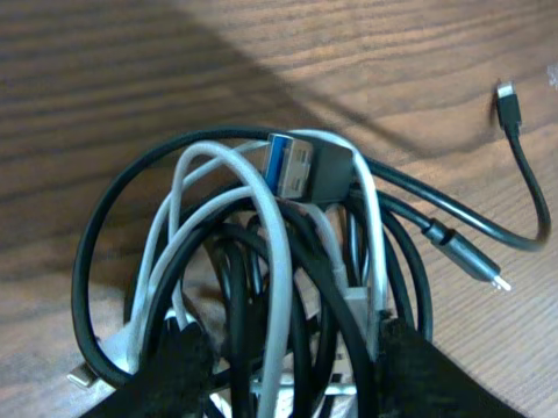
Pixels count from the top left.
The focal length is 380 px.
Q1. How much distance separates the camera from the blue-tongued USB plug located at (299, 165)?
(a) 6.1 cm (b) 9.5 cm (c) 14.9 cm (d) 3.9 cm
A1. b

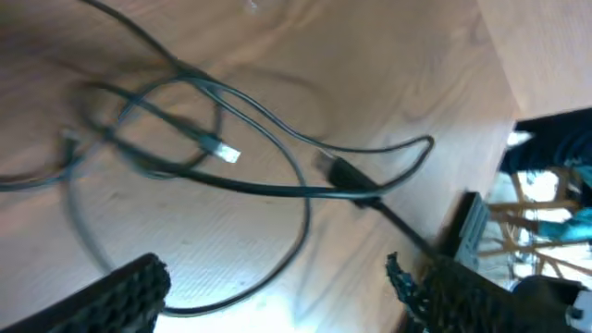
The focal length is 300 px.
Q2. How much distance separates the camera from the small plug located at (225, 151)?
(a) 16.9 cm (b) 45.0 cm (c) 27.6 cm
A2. c

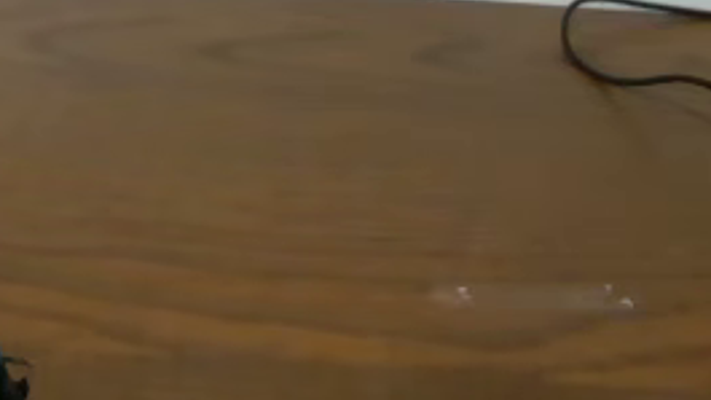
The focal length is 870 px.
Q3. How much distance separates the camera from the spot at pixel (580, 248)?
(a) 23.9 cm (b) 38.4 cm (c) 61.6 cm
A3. b

